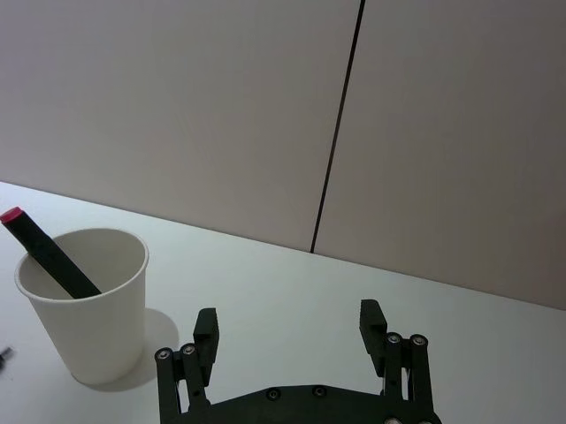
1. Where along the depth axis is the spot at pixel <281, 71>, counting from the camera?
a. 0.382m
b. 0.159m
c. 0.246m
a
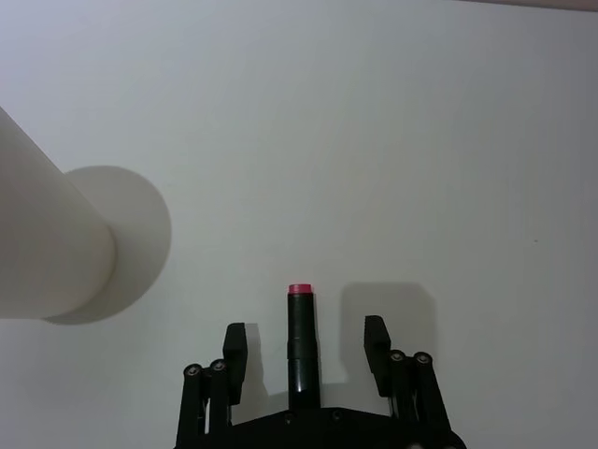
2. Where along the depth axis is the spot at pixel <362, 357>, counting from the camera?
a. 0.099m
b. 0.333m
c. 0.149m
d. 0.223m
d
